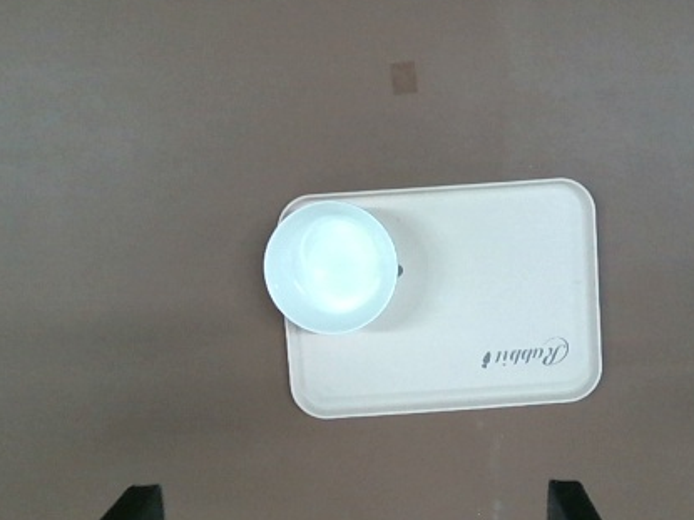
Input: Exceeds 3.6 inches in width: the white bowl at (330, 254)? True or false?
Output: true
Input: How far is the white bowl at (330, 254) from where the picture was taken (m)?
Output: 0.612 metres
